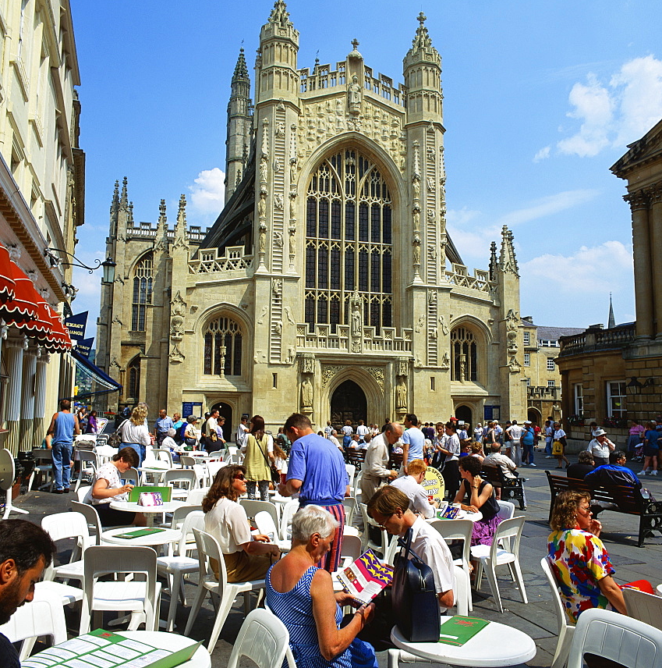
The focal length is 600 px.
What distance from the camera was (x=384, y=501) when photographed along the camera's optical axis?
3.68 metres

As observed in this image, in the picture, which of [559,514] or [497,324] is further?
[497,324]

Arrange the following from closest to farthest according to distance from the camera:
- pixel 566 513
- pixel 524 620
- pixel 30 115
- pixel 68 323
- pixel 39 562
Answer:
pixel 39 562 < pixel 566 513 < pixel 524 620 < pixel 30 115 < pixel 68 323

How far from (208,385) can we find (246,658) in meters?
23.5

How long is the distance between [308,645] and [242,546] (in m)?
2.00

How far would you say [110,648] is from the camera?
2.64m

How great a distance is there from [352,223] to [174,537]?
26741 mm

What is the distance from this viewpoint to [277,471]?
10.4 meters

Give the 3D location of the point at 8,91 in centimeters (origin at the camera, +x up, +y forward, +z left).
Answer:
(424, 1045, 564)

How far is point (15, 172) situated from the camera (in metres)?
11.8

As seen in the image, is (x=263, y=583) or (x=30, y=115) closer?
(x=263, y=583)

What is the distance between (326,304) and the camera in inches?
1177

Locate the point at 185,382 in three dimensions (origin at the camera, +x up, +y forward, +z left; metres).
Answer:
(-2.19, 26.70, 6.54)

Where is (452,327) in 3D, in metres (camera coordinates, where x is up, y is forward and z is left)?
(0.33, 30.54, -6.18)

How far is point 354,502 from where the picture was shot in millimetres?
7443

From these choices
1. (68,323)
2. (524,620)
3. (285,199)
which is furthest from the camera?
(285,199)

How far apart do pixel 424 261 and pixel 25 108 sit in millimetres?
20664

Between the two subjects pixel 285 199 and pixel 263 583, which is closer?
pixel 263 583

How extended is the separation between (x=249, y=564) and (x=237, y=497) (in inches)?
25.1

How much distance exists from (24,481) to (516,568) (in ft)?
33.2

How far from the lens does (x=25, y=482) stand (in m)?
12.0

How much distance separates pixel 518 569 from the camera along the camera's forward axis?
5.63 meters

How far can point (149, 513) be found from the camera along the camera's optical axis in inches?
252
